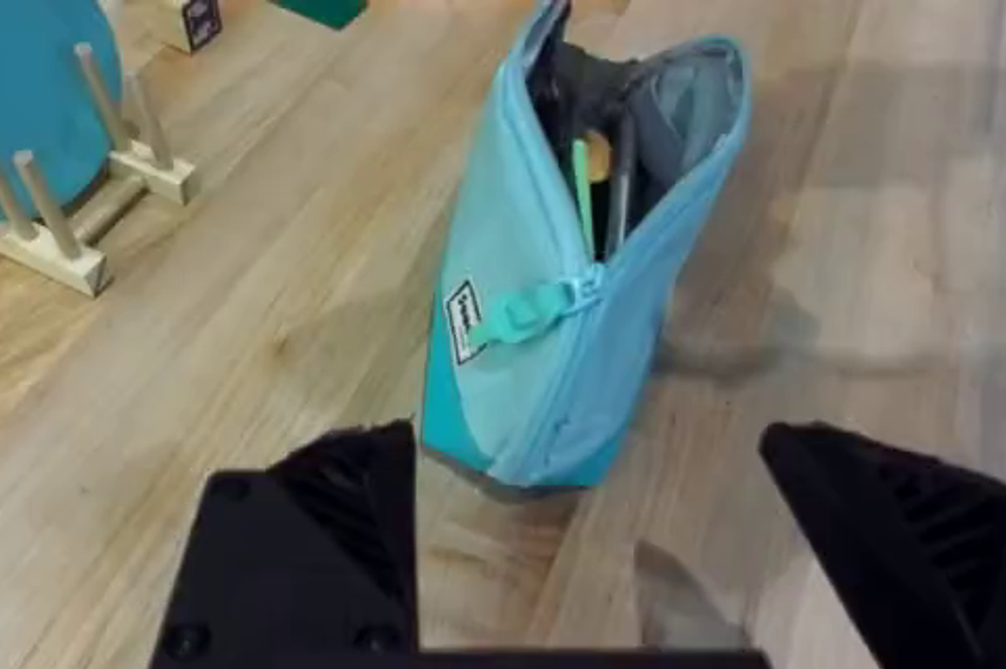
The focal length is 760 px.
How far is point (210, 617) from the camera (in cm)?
9.4
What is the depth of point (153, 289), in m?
0.355
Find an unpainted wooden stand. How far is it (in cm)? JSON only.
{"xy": [51, 243], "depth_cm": 34.5}
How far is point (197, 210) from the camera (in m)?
0.382
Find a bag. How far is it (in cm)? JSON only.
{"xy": [546, 314], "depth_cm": 24.7}
